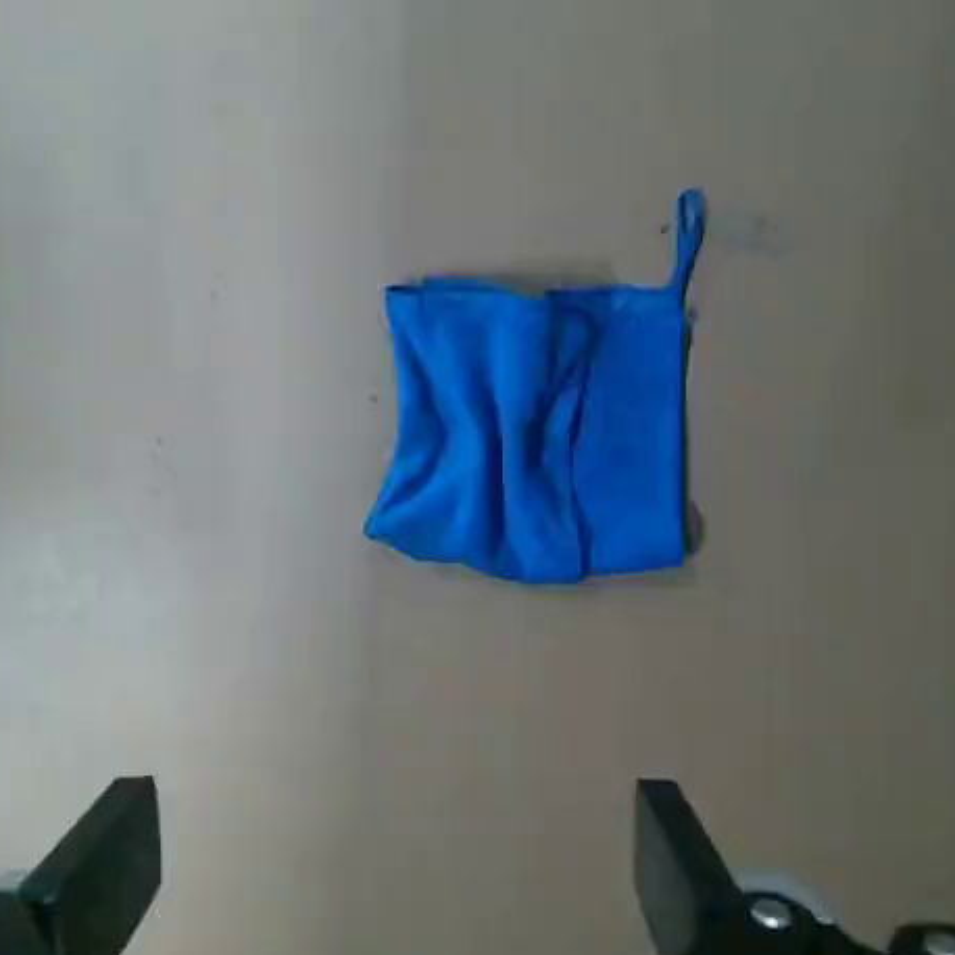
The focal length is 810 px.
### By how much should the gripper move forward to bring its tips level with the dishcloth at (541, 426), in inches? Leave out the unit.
9.9

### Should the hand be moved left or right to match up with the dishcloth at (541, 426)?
right

